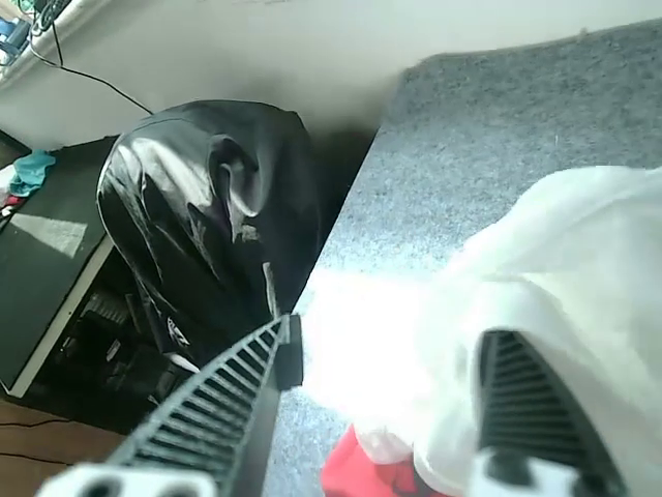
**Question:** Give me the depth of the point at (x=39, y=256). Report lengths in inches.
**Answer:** 45.7 inches from the camera.

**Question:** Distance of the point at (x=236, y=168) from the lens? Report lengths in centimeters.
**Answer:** About 52.3 centimeters.

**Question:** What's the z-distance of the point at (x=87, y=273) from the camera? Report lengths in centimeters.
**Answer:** 95.0 centimeters, roughly.

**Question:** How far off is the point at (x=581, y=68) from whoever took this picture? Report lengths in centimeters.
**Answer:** It's 39.8 centimeters away.

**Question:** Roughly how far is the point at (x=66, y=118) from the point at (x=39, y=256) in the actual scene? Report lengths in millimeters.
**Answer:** My estimate is 356 millimeters.

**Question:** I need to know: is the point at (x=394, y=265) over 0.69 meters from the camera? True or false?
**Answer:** False

